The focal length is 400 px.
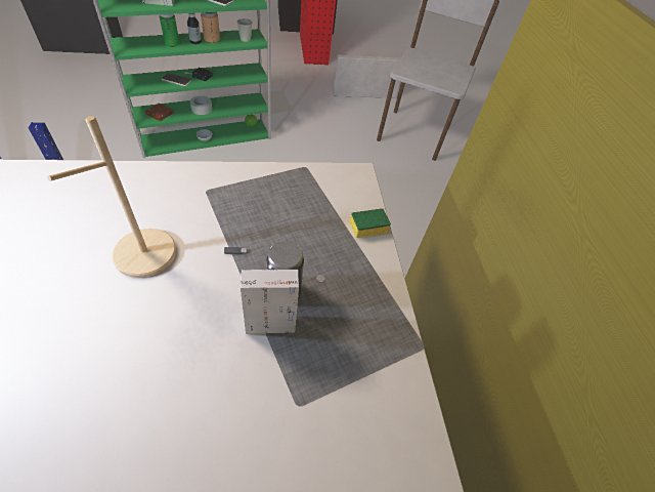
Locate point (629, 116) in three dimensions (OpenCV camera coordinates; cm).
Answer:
(49.0, -21.0, 64.7)

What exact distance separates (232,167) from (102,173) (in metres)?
0.33

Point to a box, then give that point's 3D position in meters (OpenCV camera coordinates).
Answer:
(269, 300), at (-0.102, 0.097, 0.708)

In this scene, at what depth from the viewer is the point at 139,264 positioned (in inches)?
33.83

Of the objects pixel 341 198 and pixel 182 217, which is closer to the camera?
pixel 182 217

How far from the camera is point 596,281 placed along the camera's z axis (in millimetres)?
721

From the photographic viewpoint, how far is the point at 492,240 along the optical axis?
104.7 cm

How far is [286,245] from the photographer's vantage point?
77.8cm

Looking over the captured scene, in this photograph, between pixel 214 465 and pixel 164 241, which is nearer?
pixel 214 465

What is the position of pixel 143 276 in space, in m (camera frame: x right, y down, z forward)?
(-0.391, 0.064, 0.851)

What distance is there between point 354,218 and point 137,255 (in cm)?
50.1

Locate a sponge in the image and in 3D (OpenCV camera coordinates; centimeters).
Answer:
(369, 222), at (10.4, -5.6, 97.8)

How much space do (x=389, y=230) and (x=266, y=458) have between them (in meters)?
0.59

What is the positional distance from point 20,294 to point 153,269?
0.25 m

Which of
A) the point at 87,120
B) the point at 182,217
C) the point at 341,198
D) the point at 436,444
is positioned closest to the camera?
the point at 87,120

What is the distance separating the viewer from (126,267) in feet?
2.80

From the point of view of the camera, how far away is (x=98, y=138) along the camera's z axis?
0.65 meters

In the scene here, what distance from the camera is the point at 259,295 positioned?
692mm

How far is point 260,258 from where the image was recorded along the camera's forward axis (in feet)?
3.02
